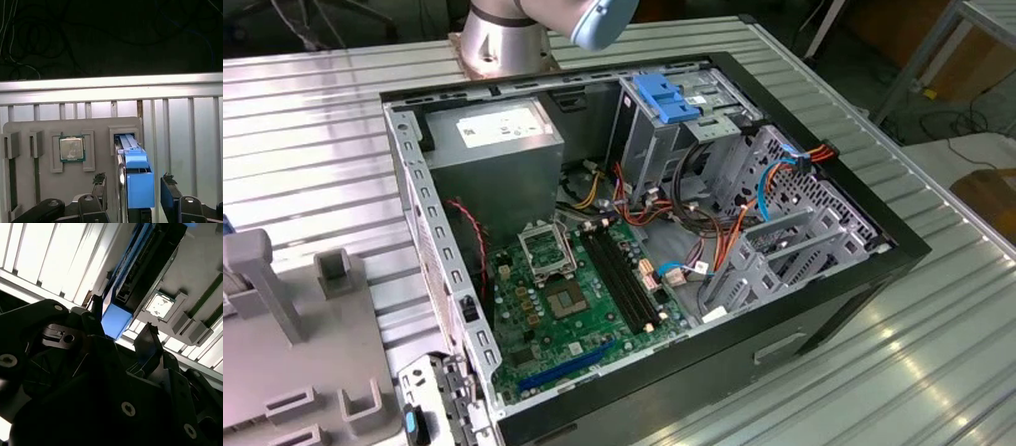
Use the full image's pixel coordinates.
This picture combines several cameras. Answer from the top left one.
Q: Give an estimate of the distance between the square processor chip at [71, 149] and the ribbed metal table at [215, 131]. (Unit: mm)
A: 223
Q: Estimate how far from the lens the disk at [137, 174] is. (Unit: mm)
A: 152
Q: Can I get the width of the square processor chip at [71, 149] (mm)?
A: 36
Q: What's the range from the camera to the grey fixture plate at [98, 125] (mm)?
A: 303
Q: Now find how far the disk at [137, 174] is from the grey fixture plate at [98, 125]. (Unit: mm)
A: 158
